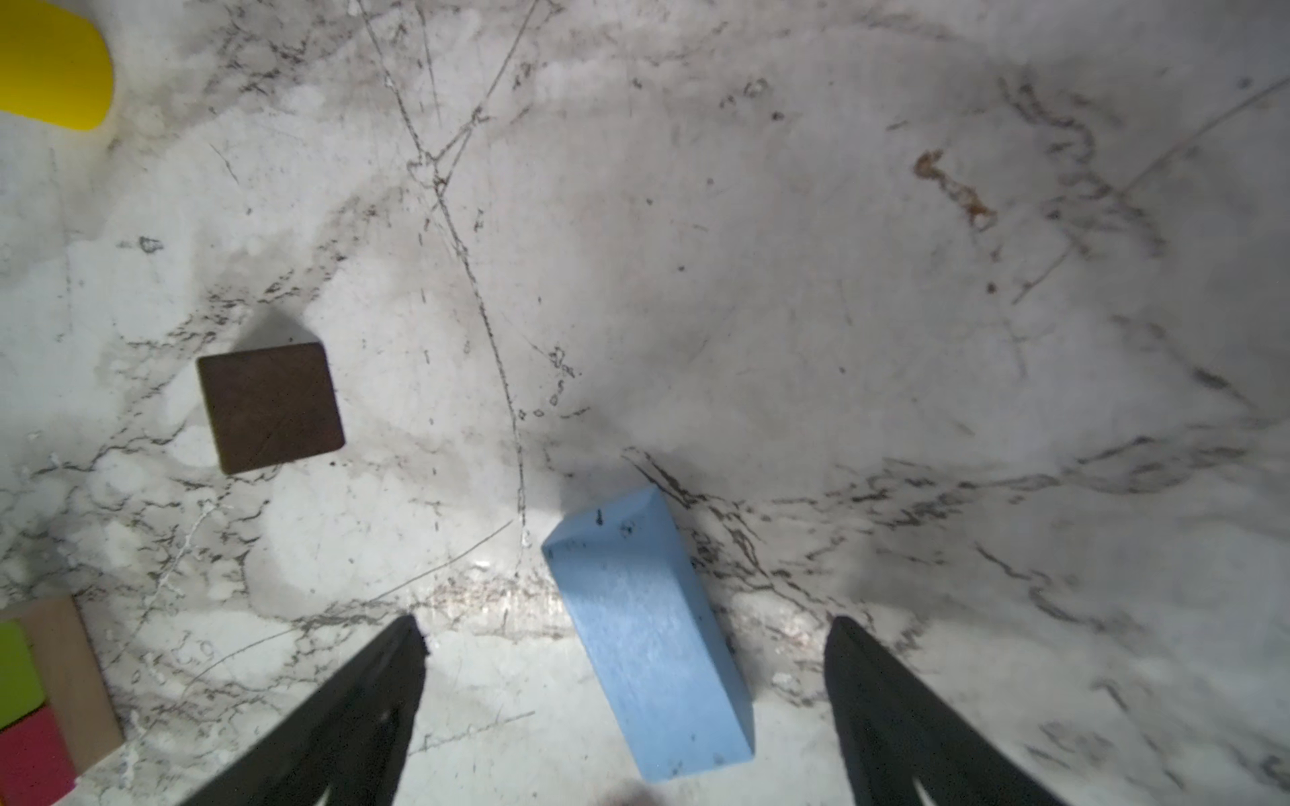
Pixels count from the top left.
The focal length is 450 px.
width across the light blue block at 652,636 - 3.0 cm
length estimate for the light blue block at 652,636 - 6.2 cm
